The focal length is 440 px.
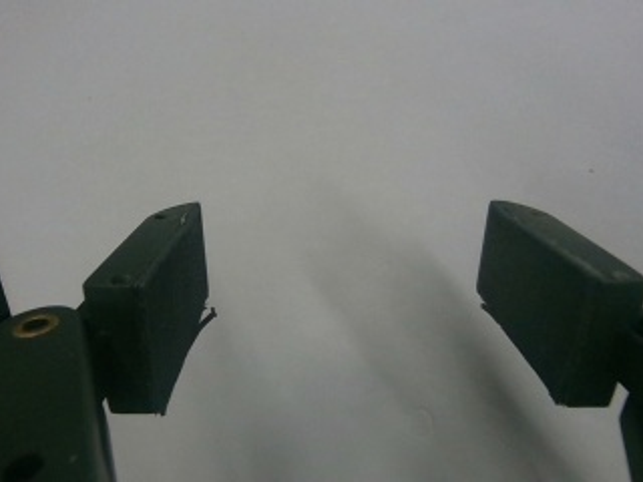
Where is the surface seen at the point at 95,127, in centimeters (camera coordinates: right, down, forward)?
(-10.2, -5.1, 19.4)

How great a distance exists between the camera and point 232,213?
0.159 meters

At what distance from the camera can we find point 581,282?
0.234 ft

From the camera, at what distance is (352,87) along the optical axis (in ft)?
0.552

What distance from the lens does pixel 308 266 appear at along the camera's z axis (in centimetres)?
14.4

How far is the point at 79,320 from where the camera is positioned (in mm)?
68

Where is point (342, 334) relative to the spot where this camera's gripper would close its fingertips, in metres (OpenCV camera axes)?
(0.000, 0.022, 0.020)

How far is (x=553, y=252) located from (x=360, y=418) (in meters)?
0.072

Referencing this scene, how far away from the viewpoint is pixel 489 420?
114 millimetres

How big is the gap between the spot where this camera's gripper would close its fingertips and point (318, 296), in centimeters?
2.9

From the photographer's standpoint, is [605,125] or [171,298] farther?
[605,125]

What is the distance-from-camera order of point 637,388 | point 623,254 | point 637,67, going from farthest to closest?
point 637,67 → point 623,254 → point 637,388

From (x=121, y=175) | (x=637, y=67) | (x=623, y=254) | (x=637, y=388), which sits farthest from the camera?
(x=121, y=175)

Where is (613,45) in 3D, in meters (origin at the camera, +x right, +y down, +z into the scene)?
(0.099, -0.067, 0.150)

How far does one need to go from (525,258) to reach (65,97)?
0.217 metres

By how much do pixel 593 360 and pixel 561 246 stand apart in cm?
2.0

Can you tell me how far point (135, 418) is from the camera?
137 millimetres

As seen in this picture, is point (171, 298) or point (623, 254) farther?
point (623, 254)

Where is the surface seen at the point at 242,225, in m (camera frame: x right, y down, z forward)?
(-0.028, -0.005, 0.156)

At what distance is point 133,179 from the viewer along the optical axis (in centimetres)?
17.6

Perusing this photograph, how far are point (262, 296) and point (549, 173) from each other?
0.099m

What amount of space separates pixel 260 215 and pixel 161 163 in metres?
0.053

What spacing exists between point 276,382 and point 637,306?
9.4 centimetres

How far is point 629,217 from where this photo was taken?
12.7 cm

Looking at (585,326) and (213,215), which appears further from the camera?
(213,215)

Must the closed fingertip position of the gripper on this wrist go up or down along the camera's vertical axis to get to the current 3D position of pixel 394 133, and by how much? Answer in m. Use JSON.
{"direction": "up", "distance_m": 0.045}

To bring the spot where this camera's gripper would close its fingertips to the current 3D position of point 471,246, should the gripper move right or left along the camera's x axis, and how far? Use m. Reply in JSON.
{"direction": "right", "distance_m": 0.039}
